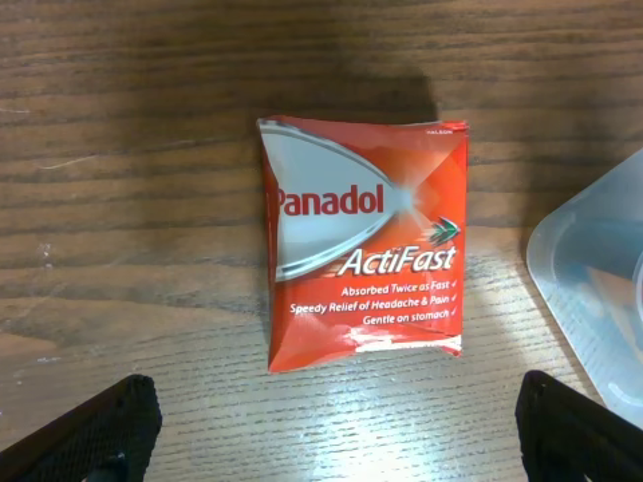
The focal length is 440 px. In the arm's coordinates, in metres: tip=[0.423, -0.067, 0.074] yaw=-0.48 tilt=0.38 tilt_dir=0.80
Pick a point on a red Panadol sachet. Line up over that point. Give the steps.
Red Panadol sachet: at (363, 241)
Going straight down, the gripper lands at: (307, 332)
Error right in the picture ≈ 0.017 m
Error up in the picture ≈ 0.029 m
Picture right, in the arm's axes = (cos(yaw), sin(yaw)) = (cos(-0.48), sin(-0.48)) = (0.887, -0.462)
Picture up, in the arm's axes = (-sin(yaw), cos(yaw)) = (0.462, 0.887)
Move = error right * picture right + error up * picture up = 0.017 * (0.887, -0.462) + 0.029 * (0.462, 0.887) = (0.028, 0.018) m
New position = tip + move = (0.423, -0.067) + (0.028, 0.018) = (0.451, -0.049) m
Distance to move = sqrt(0.028^2 + 0.018^2) = 0.033 m
Lined up to begin with (within 0.02 m)? 0.033 >= 0.02, so no
